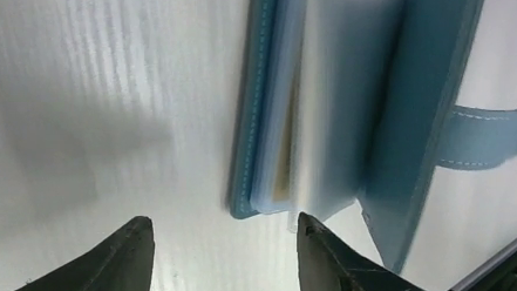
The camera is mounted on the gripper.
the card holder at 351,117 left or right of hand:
Right
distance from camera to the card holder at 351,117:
7.6 inches
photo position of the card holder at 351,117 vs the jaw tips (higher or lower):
Higher
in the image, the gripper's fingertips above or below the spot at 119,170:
Below
